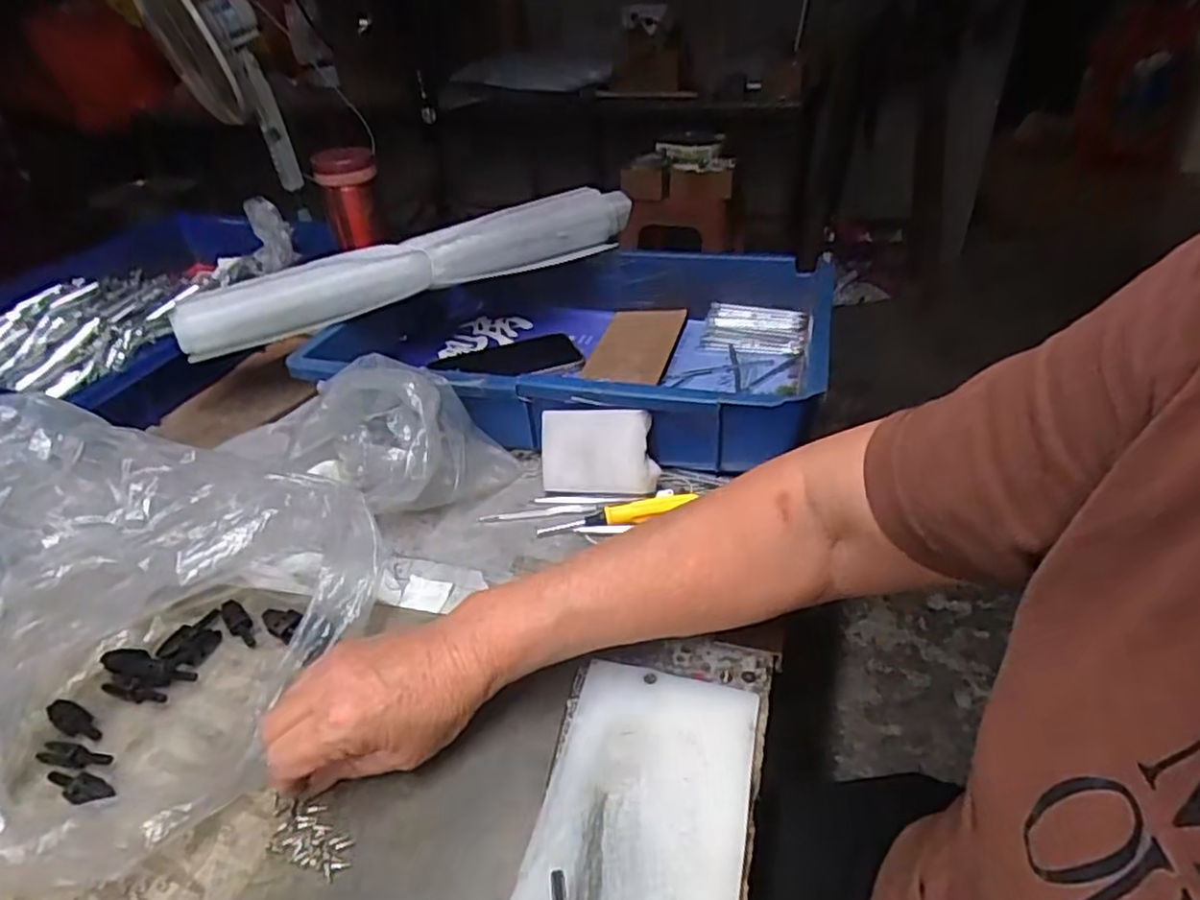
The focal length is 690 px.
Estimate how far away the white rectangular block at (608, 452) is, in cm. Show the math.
Endpoints: (541, 468), (660, 468)
True span ~ 8.7 cm
Span in the image = 660 - 541 = 119 px
Distance = focal length * true span / span in the image = 690 * 8.7 / 119 = 50.4 cm
